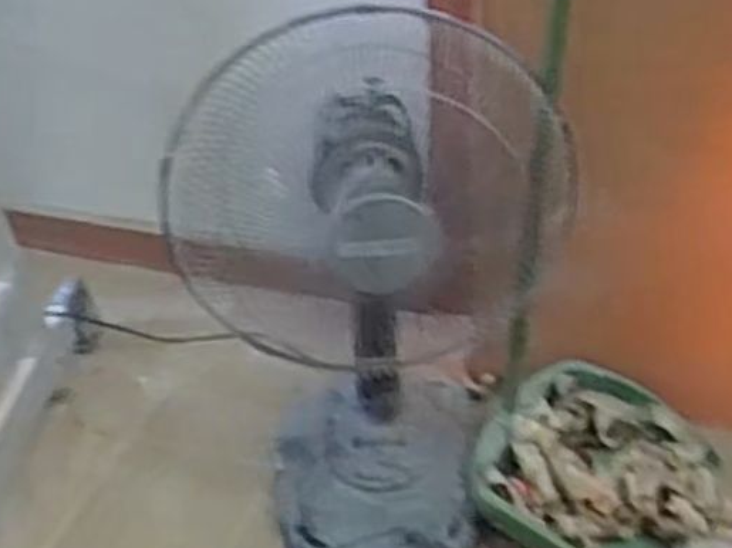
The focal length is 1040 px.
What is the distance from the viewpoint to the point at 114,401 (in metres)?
1.45

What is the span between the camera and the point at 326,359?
1357 millimetres

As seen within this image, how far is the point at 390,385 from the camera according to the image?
52.48 inches

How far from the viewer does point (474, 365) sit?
57.67 inches

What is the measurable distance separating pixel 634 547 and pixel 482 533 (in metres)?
0.17

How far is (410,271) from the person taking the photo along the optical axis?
1026 mm

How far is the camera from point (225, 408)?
1.40 metres

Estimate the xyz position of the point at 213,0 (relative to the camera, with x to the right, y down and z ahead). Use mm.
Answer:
(-224, -403, 1512)

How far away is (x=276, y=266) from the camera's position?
102.3 centimetres

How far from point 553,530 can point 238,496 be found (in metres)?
0.38

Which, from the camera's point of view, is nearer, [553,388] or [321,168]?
[321,168]

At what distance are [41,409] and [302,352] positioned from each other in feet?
1.18

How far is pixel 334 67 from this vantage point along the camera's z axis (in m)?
1.07

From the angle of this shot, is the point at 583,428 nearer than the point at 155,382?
Yes

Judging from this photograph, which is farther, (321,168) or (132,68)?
(132,68)

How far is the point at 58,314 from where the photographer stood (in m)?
1.45

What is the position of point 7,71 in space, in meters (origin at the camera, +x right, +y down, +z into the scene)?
(-0.573, -0.325, 1.665)

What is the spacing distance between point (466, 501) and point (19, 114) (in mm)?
980

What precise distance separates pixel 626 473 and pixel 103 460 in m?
0.65

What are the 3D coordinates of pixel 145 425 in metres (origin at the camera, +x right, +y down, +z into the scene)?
(-0.289, 0.197, 1.406)

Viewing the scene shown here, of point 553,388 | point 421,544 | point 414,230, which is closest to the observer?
point 414,230

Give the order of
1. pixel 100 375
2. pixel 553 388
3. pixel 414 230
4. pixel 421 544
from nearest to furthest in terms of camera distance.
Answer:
pixel 414 230
pixel 421 544
pixel 553 388
pixel 100 375

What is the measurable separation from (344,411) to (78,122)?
695 mm
